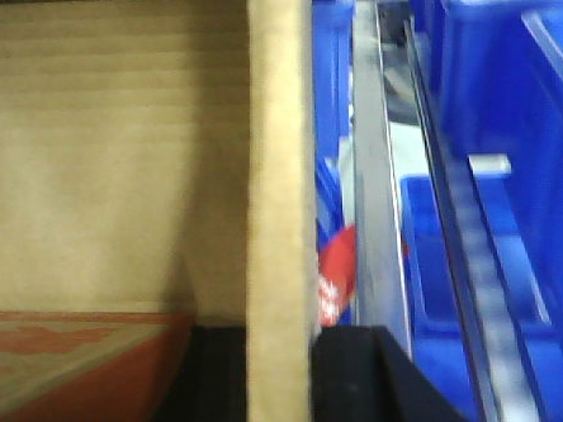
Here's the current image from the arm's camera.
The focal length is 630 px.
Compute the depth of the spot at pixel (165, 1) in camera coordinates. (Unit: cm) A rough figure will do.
The distance between the lens and the spot at pixel (165, 1) is 27 cm.

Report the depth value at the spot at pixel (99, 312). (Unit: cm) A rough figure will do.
From the viewpoint of this photo, the spot at pixel (99, 312) is 26 cm away.

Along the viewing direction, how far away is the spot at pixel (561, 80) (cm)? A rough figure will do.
From the lens, the spot at pixel (561, 80) is about 45 cm away.

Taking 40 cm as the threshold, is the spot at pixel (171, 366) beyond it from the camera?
No

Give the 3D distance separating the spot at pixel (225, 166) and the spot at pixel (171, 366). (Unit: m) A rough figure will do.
distance from the spot at pixel (225, 166) to the spot at pixel (171, 366) is roughly 0.09 m

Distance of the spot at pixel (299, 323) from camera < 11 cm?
Yes

